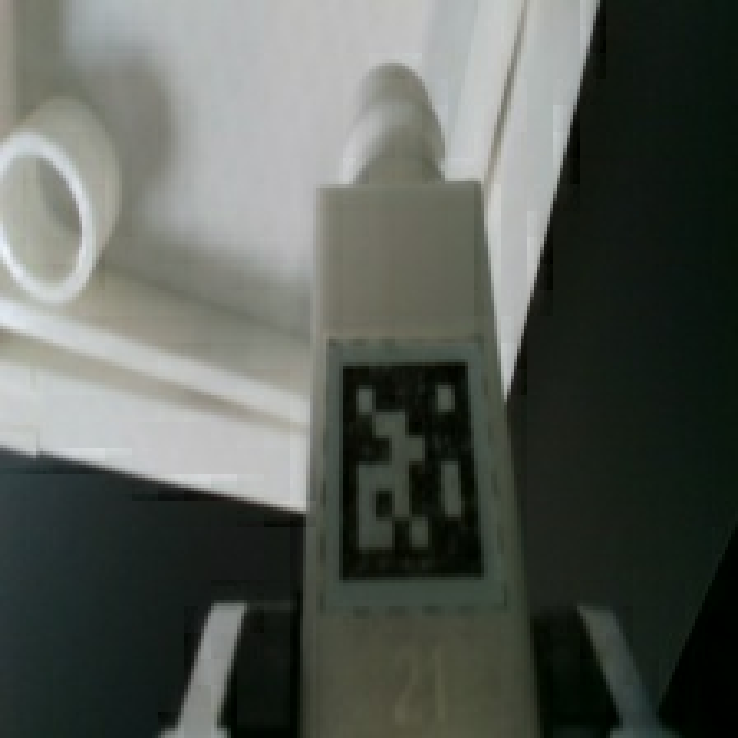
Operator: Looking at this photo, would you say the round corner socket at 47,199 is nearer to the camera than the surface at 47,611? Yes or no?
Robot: Yes
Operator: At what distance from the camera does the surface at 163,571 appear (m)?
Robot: 0.248 metres
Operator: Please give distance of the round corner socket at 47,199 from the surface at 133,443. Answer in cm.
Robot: 5.5 centimetres
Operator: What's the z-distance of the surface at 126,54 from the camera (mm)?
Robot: 178 millimetres
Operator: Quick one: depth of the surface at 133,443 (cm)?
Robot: 19.3 centimetres
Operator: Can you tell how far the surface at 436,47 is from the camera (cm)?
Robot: 18.4 centimetres
